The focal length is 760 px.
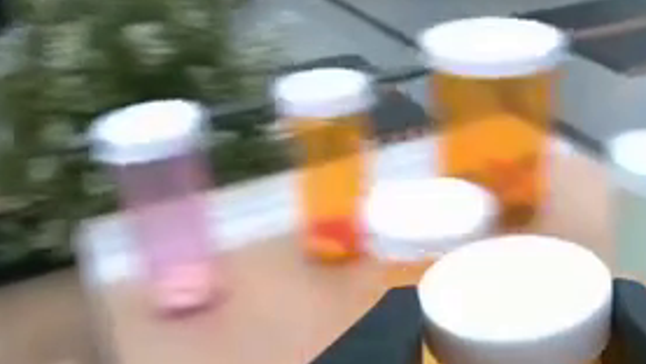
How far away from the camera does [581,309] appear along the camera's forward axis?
9.7 cm

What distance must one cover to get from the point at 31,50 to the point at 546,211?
0.827ft

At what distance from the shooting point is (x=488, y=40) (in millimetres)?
242

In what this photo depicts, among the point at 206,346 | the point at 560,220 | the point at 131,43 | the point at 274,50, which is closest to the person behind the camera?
the point at 206,346

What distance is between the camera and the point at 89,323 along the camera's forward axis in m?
0.50

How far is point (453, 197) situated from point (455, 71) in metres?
0.09

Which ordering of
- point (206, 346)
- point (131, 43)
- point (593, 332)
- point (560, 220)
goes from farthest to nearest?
point (131, 43)
point (560, 220)
point (206, 346)
point (593, 332)

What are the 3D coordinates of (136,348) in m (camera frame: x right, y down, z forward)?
(-0.053, 0.049, 0.229)

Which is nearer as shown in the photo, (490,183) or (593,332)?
(593,332)

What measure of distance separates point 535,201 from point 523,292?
17.3 cm

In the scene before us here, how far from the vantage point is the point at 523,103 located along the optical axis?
0.24 m

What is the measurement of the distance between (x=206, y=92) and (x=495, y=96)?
0.562ft

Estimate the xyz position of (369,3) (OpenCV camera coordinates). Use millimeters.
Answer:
(261, -946, 4005)

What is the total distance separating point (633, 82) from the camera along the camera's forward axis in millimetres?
2790

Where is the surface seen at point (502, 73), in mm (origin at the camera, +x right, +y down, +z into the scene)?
(57, -34, 232)

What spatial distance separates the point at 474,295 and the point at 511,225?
0.17 meters

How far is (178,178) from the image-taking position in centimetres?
22.2

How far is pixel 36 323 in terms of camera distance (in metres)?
0.51

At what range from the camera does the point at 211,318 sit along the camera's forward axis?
23.6 centimetres

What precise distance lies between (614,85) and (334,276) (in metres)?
2.80

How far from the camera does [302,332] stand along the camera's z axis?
22.5 cm

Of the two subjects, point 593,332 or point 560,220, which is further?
point 560,220

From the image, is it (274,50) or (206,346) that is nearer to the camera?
(206,346)
